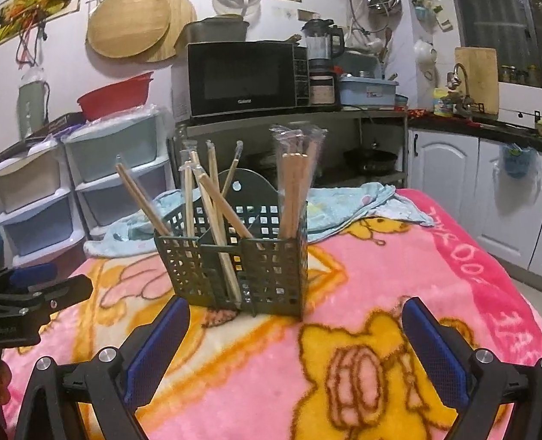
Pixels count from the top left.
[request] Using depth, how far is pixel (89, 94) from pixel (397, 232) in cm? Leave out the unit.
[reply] 94.4
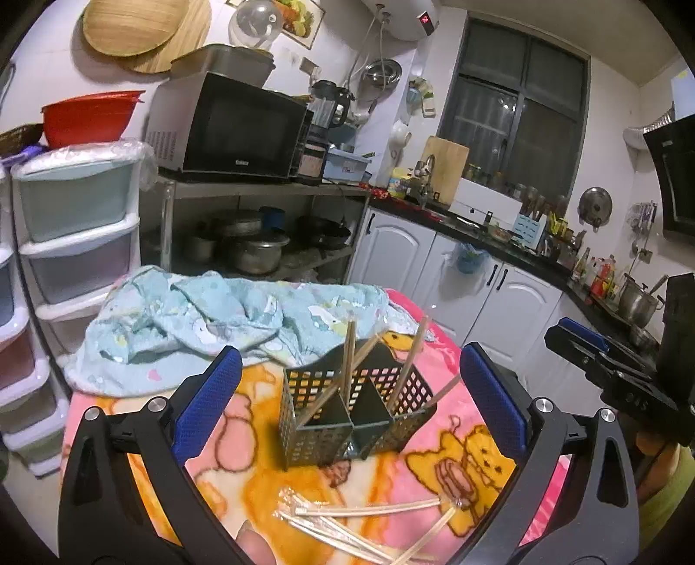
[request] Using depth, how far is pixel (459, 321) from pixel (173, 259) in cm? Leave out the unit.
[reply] 147.5
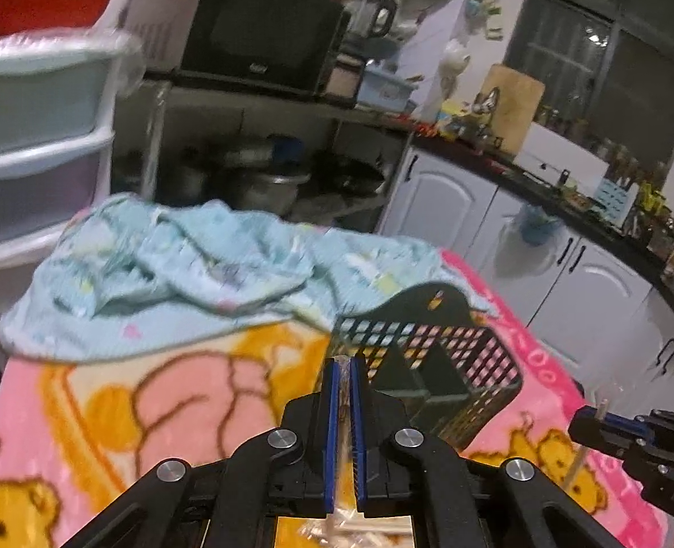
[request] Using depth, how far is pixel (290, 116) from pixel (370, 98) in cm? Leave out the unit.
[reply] 34.7
